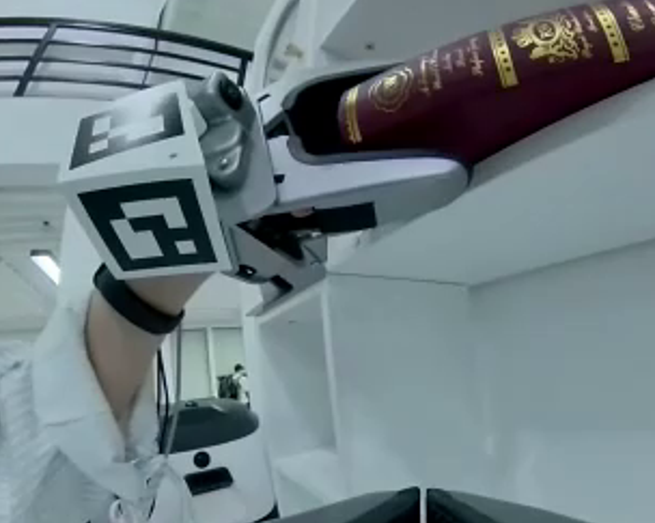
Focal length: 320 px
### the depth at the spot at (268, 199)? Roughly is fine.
15 cm

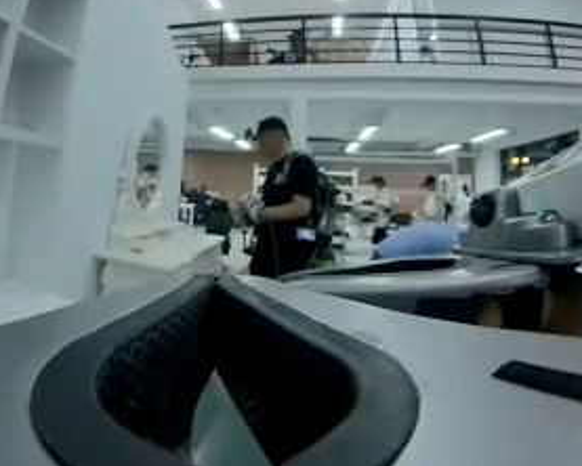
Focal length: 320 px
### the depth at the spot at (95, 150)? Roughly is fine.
136 cm

